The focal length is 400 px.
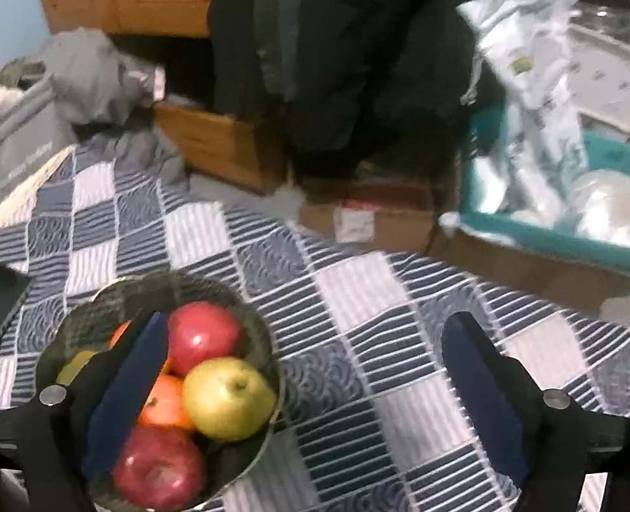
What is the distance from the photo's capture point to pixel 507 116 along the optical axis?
19.35 inches

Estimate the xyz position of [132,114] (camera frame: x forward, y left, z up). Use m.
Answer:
(0.900, 0.472, 0.354)

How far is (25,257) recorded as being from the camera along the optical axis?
44.5cm

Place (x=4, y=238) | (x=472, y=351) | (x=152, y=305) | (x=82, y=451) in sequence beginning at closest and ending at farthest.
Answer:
(x=82, y=451), (x=472, y=351), (x=152, y=305), (x=4, y=238)

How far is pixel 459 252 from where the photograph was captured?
0.57 meters

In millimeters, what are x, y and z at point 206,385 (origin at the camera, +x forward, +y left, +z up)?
(270, 77, -95)

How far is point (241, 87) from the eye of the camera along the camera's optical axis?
2.133 ft

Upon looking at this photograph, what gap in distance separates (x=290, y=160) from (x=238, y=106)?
31.9 centimetres

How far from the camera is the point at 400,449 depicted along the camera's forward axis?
1.003ft

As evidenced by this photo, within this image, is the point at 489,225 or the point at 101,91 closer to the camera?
the point at 489,225

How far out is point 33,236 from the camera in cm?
45.7

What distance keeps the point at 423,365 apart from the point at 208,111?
0.81 meters

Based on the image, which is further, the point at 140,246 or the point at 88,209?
the point at 88,209

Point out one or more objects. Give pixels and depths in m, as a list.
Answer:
- red apple [156,468]: 0.228 m
- yellow-green apple [227,397]: 0.264 m
- bowl [256,342]: 0.343 m

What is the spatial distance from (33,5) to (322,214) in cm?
108.6

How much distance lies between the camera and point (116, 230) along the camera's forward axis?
1.564 feet

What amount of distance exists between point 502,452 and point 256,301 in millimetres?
350

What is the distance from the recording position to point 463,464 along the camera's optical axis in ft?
0.98
